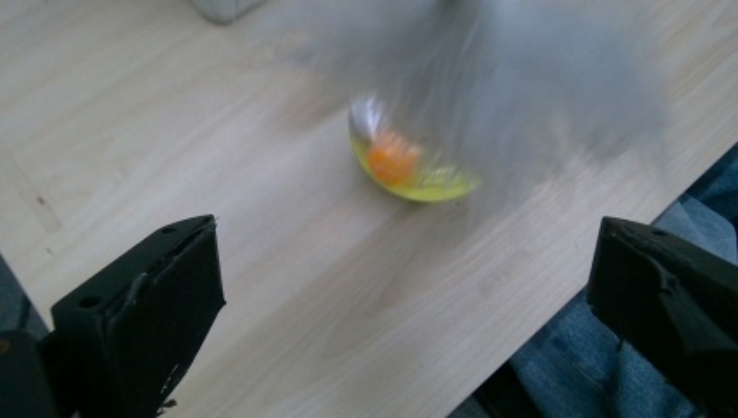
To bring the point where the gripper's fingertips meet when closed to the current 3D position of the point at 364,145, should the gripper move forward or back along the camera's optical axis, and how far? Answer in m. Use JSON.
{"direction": "forward", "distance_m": 0.078}

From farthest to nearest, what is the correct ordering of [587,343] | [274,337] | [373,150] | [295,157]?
[587,343] > [295,157] > [274,337] > [373,150]

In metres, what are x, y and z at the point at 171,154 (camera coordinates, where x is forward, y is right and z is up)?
(0.237, -0.124, 0.034)

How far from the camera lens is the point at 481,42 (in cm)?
25.6

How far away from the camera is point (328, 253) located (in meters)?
0.23

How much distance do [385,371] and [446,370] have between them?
0.04 m

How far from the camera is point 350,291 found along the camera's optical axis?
0.728 ft

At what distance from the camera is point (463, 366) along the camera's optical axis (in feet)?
0.70

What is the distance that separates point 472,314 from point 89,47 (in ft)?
0.99

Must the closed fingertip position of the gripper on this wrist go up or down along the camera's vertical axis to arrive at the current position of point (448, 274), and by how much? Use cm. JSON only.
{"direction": "down", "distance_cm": 3.3}

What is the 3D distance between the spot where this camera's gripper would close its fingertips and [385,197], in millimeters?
123

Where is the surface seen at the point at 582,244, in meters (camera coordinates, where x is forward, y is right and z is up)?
(0.231, 0.132, -0.022)

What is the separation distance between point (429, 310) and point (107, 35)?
279 mm

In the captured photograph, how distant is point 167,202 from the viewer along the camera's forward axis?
0.23m

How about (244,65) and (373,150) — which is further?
(244,65)

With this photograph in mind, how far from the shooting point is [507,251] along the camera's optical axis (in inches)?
9.02

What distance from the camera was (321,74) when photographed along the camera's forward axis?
0.25 metres

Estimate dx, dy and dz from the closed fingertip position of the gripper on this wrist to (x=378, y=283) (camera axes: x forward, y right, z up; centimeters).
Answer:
(11.1, -0.4, -3.8)

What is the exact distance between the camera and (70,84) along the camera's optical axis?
0.806 ft

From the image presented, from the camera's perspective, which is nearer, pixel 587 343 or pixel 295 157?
pixel 295 157

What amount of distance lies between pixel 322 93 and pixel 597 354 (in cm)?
25.8

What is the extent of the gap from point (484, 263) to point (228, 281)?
0.501 feet

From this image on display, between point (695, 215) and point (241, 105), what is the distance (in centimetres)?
32.4

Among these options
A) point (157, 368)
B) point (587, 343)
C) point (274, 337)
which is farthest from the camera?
point (587, 343)

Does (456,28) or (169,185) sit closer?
(169,185)

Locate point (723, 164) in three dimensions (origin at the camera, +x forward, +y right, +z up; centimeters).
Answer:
(31.4, 29.8, 3.7)

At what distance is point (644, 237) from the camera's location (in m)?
0.08
